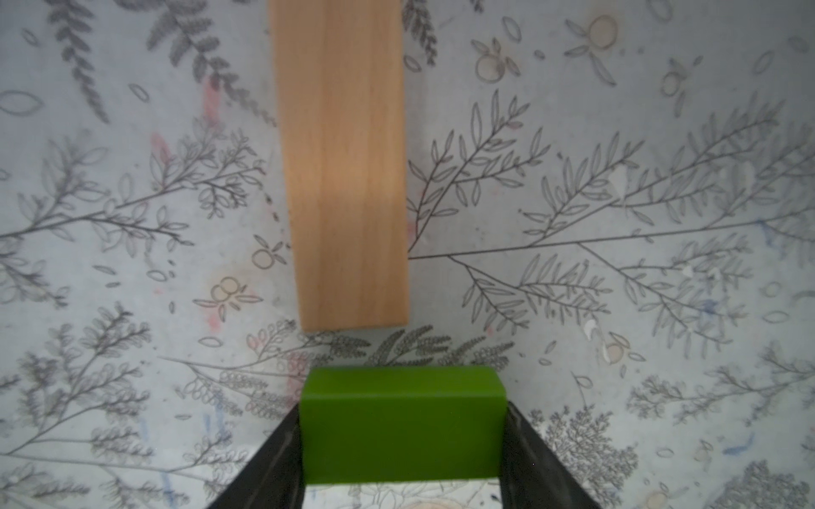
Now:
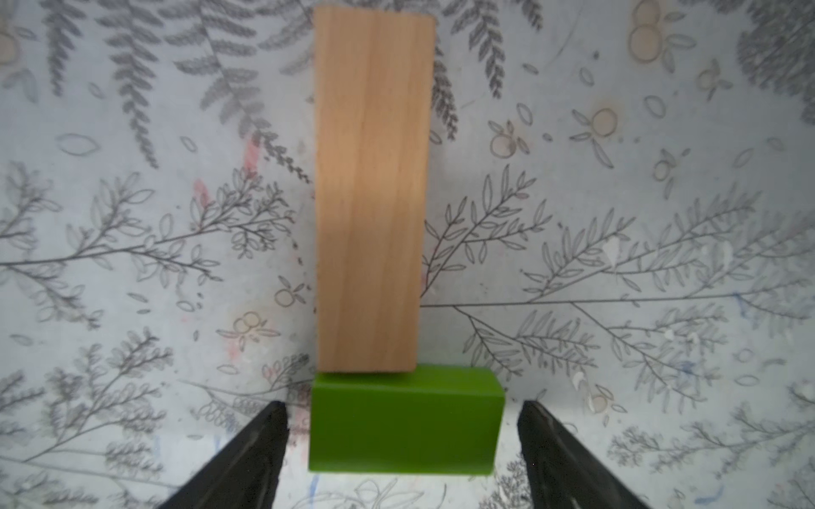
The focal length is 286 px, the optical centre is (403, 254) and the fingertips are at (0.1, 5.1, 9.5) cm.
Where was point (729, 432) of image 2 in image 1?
[758, 374]
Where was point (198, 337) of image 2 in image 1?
[174, 309]
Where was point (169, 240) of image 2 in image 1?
[131, 203]
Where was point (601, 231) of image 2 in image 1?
[606, 159]
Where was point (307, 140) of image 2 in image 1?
[270, 78]
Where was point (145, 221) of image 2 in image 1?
[102, 184]
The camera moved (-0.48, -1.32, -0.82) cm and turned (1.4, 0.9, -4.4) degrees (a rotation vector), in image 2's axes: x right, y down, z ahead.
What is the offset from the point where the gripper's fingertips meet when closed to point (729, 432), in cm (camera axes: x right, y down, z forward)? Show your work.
Match in image 1: (758, 374)
Lens distortion: small, but non-square pixels can throw off triangulation
Estimated depth ≈ 12.1 cm
Right of the camera ≈ 13.8 cm
Down from the camera ≈ 7.1 cm
From the fingertips = (right, down, depth) - fingertips = (13.8, 7.1, 12.1) - (0.1, 5.1, 9.5) = (13.7, 2.0, 2.6) cm
Between the fingers? no
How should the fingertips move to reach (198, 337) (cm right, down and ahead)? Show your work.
Match in image 1: (174, 309)
Lens distortion: small
Corrected for the turn = (174, 309) rotated by (-1.4, -0.9, 4.4) degrees = (162, 299)
Shift in y = 299 - 337 = -38 px
Pixels from centre = 299 - 254 = 45 px
Depth = (focal length * move down - pixels from centre * move ahead) / shift = (286 * (-1.32) - 45 * (-0.82)) / (-38) = (-377.52 - (-36.9)) / (-38) = -340.62 / (-38) = 9.0 cm
Right of the camera ≈ -6.5 cm
Down from the camera ≈ 2.4 cm
From the fingertips = (right, down, depth) - fingertips = (-6.5, 2.4, 9.0) - (0.1, 5.1, 9.5) = (-6.6, -2.7, -0.5) cm
Between the fingers? no
